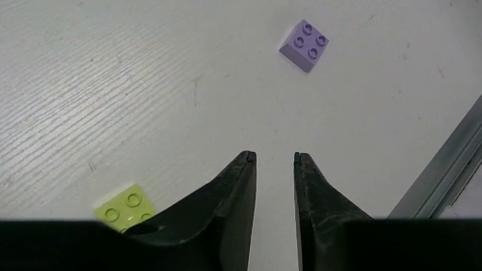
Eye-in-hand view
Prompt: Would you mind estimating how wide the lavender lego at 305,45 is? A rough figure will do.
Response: 3 cm

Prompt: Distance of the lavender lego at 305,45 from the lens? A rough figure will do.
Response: 34 cm

